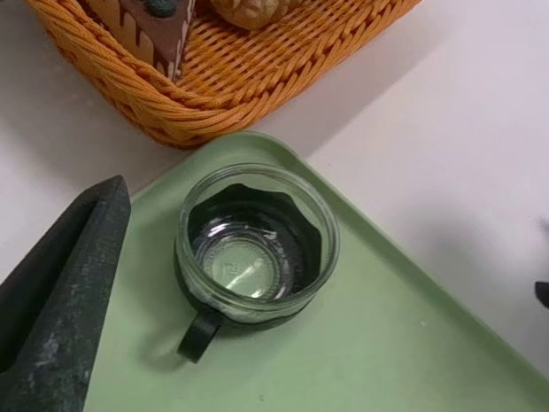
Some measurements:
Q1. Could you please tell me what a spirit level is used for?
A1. A spirit level is used to check whether a surface is perfectly horizontal or vertical.

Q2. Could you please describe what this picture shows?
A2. A clear glass cup with a dark sleeve and handle sits on a green tray, next to an orange woven basket holding what look like a slice of cake and a baked item, with dark gripper parts at the edges of the view.

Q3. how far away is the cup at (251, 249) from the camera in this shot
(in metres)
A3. 0.316 m

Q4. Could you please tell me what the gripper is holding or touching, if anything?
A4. The gripper does not appear to be holding or touching anything.

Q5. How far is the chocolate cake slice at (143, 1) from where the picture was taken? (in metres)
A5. 0.313 m

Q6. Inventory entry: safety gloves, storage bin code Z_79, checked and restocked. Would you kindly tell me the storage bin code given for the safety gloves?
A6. The storage bin code is Z_79.

